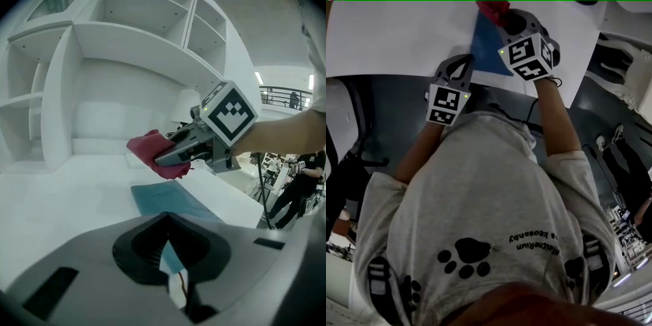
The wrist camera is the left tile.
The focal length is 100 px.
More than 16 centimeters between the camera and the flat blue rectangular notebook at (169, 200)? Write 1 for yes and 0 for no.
1
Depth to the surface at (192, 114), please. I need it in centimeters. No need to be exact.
16 centimeters, roughly.
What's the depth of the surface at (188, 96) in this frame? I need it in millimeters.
I'd estimate 406 millimeters.
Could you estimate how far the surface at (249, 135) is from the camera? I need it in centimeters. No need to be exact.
Its depth is about 12 centimeters.
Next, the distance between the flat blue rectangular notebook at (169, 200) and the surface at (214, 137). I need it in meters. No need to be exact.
It comes to 0.18 meters.
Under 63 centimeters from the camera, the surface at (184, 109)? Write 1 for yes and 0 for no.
1
